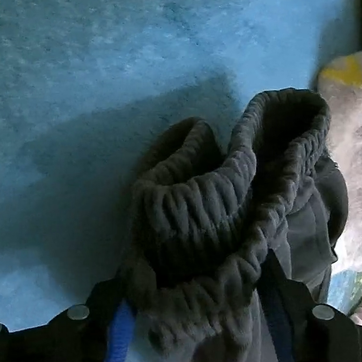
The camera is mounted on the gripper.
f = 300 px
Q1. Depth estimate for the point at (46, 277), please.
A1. Approximately 4.8 inches.

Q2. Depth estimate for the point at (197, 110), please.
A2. Approximately 6.2 inches.

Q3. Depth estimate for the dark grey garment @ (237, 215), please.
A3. Approximately 4.2 inches.

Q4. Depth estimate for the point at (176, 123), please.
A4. Approximately 5.9 inches.

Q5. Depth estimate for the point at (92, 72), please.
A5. Approximately 4.6 inches.

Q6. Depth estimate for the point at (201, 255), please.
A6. Approximately 4.1 inches.

